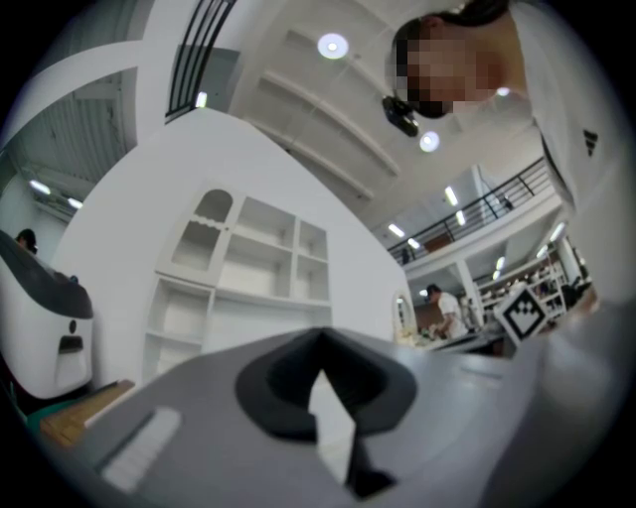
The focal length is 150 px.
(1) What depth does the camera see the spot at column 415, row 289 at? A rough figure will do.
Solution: Approx. 5.2 m.
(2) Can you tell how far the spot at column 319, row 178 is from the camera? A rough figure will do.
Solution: Approx. 5.2 m.
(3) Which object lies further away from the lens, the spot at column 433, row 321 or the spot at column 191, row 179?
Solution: The spot at column 433, row 321.
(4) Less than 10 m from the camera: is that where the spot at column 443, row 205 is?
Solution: Yes.
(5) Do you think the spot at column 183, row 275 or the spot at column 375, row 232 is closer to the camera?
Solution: The spot at column 183, row 275.
